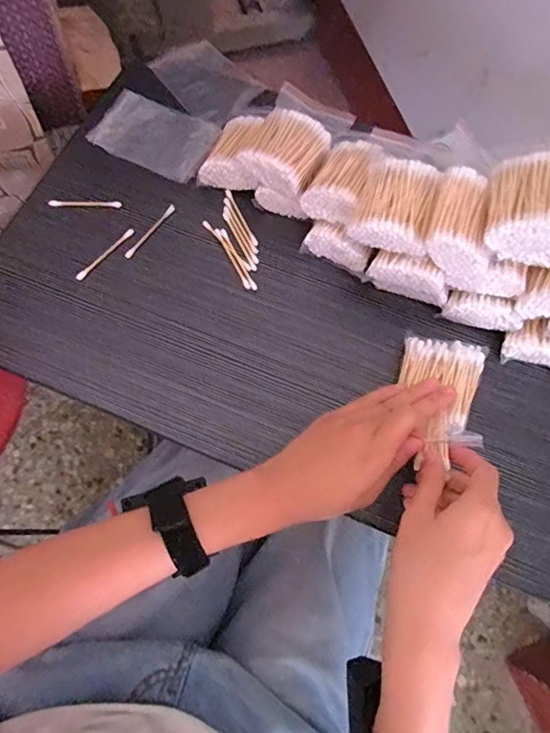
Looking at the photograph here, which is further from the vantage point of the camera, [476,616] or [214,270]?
[476,616]

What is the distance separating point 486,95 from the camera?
671mm

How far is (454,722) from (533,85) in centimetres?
96.8

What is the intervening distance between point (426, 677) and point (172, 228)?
407 millimetres

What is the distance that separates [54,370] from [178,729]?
1.001 ft

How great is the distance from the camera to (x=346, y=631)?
1.387ft

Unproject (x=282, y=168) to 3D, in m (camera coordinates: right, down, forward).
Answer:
(0.007, -0.171, 0.393)

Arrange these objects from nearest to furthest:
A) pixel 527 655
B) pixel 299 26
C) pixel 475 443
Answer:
1. pixel 475 443
2. pixel 527 655
3. pixel 299 26

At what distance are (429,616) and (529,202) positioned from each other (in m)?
0.284

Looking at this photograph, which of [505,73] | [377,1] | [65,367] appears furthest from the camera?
[377,1]

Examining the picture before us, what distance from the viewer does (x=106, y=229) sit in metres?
0.441

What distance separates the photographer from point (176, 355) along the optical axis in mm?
412

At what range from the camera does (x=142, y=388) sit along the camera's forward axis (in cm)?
40.1

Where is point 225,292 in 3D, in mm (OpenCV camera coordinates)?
(-46, -69, 426)

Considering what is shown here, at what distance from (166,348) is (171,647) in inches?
10.14

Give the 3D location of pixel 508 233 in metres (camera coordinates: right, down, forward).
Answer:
(0.167, -0.095, 0.327)

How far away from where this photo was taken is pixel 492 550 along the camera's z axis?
277 millimetres

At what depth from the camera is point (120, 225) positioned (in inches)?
17.48

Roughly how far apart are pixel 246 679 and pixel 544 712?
0.644 metres

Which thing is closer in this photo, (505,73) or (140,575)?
(140,575)

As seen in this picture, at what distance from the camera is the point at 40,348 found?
408 millimetres

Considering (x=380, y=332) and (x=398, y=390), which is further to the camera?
(x=380, y=332)

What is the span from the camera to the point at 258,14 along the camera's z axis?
1.238 meters
